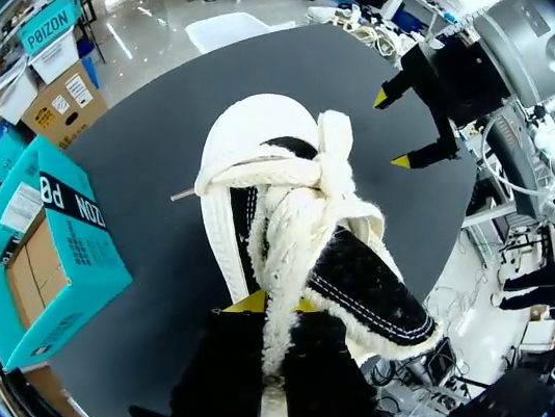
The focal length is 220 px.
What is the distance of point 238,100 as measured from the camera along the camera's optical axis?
370mm

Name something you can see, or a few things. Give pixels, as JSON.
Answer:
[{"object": "shoe", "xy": [293, 206]}]

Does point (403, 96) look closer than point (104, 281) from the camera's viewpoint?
No

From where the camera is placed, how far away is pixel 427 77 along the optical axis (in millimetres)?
171

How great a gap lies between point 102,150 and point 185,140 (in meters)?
0.18

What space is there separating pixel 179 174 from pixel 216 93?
0.593 ft

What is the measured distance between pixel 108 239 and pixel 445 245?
609mm

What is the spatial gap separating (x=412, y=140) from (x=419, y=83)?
0.870ft

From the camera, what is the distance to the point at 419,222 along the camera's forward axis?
356mm

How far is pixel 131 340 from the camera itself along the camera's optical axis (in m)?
0.23

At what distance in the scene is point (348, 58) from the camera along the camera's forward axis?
46.9cm

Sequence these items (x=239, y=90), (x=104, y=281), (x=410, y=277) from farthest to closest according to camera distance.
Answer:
(x=239, y=90), (x=410, y=277), (x=104, y=281)

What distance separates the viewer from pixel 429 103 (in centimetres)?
18.3

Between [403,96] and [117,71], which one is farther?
[117,71]

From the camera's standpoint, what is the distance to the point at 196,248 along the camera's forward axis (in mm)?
291

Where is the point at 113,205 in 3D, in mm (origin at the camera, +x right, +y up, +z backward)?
(-266, 6, -286)

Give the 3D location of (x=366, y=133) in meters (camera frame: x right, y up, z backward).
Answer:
(0.175, 0.148, -0.392)

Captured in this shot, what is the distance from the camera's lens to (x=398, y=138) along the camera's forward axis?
0.41m
